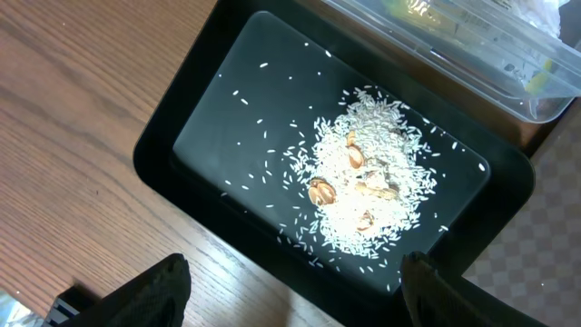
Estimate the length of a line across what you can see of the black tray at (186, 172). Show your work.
Actual size ≈ 27.2 cm
Edge pixels: (181, 68), (470, 263)
Size in the image = √((470 - 181)² + (263 - 68)²) = 349 px
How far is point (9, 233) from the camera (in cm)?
32.0
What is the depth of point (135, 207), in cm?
29.9
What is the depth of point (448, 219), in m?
0.26
